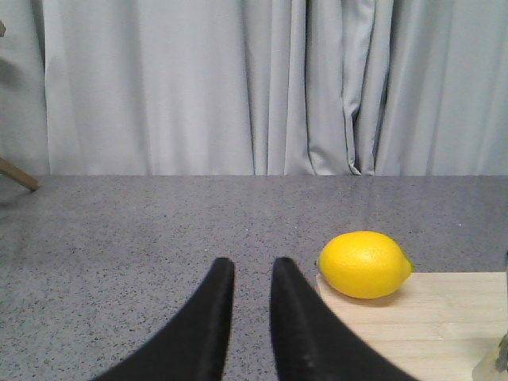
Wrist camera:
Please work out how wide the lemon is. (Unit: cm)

roughly 7.7 cm

